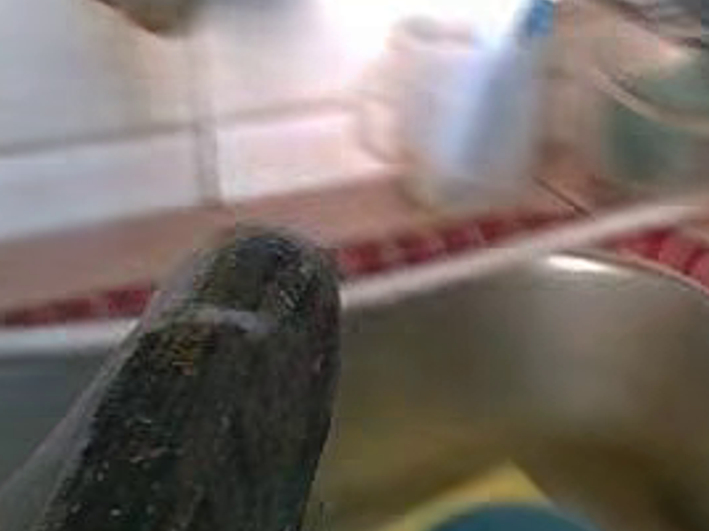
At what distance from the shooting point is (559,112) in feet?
1.543

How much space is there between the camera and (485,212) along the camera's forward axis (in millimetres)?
473

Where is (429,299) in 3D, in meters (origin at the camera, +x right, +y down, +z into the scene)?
(0.032, 0.014, 0.444)

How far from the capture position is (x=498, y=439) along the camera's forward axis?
49.1cm

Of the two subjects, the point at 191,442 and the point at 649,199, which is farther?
the point at 649,199

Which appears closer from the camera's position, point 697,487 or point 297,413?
point 297,413

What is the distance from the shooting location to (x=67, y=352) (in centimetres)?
39.6

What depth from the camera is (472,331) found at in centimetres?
45.9

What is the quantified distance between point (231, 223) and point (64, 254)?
0.068m

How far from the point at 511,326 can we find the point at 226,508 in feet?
1.312

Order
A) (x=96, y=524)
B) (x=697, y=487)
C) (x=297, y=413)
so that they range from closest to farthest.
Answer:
(x=96, y=524) < (x=297, y=413) < (x=697, y=487)

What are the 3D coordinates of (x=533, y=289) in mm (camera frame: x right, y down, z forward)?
(77, 10, 457)

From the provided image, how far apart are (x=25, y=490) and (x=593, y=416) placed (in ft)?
1.434

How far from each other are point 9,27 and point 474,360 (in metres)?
0.232

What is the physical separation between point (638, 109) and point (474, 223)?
0.285 ft

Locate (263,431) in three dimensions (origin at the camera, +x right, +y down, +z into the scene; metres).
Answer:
(-0.006, 0.012, 0.080)

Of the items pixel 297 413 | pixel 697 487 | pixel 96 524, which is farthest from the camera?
pixel 697 487

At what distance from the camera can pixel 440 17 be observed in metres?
0.461

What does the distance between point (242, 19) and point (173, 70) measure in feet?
0.119

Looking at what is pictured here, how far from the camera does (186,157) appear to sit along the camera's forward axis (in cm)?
48.1

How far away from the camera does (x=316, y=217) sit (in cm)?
47.7

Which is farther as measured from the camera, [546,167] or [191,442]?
[546,167]

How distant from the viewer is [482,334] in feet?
1.513
